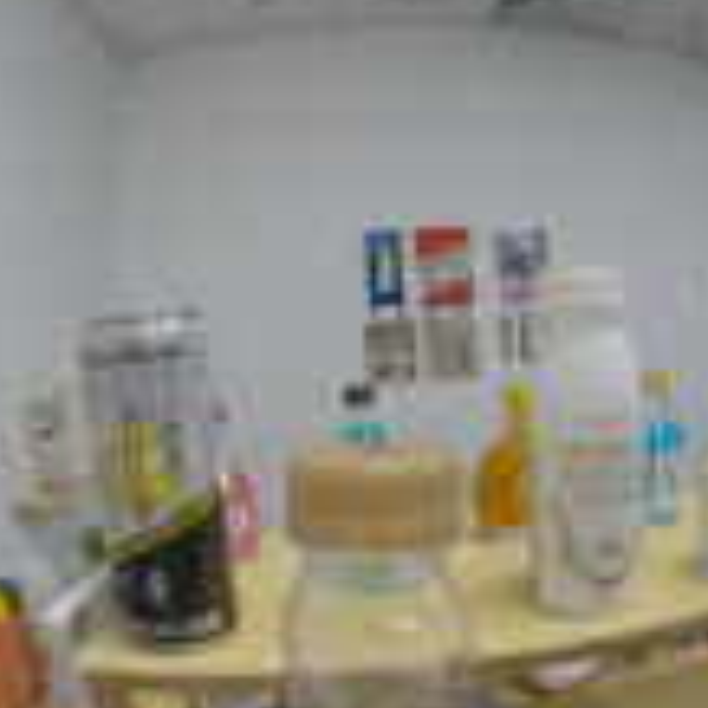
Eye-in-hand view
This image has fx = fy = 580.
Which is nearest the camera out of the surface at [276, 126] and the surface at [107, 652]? surface at [107, 652]
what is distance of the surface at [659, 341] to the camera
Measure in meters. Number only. 2.05
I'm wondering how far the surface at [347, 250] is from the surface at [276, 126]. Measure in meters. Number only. 0.59
